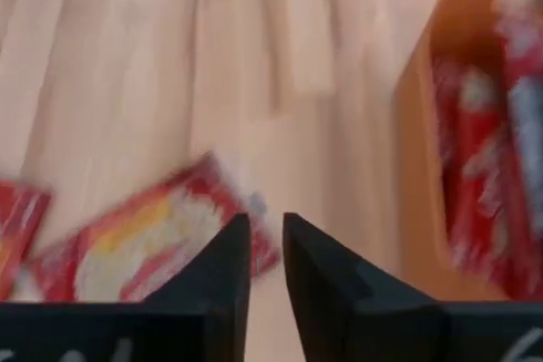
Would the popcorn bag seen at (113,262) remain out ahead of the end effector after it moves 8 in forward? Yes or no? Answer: No.
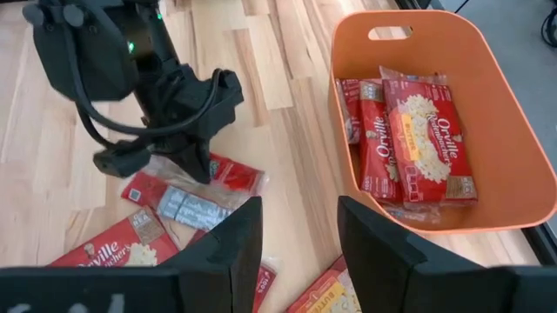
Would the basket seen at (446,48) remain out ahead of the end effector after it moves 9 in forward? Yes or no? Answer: Yes.
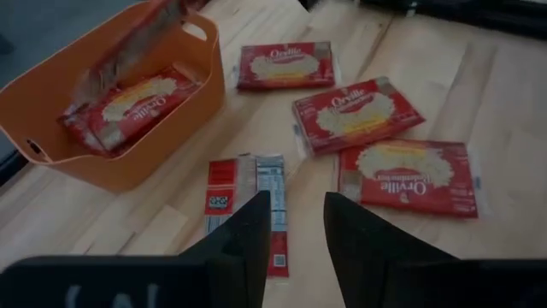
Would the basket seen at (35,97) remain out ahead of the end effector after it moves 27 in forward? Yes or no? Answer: No.
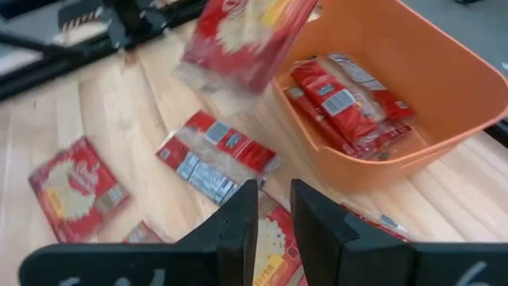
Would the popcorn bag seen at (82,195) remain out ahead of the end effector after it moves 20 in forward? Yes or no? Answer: No.
